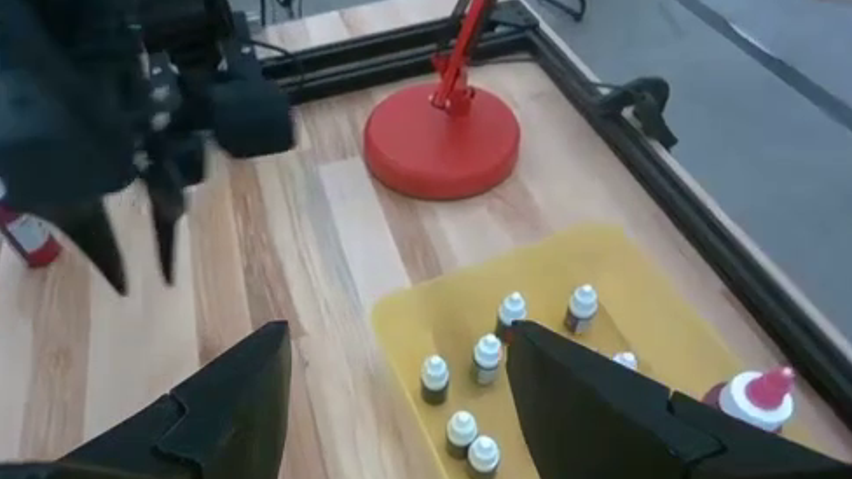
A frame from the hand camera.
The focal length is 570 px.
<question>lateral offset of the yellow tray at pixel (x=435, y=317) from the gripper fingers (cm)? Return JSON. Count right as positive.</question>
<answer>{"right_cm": 5.8}</answer>
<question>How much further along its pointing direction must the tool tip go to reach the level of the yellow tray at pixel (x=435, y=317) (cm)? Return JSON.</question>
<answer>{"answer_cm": 29.3}</answer>
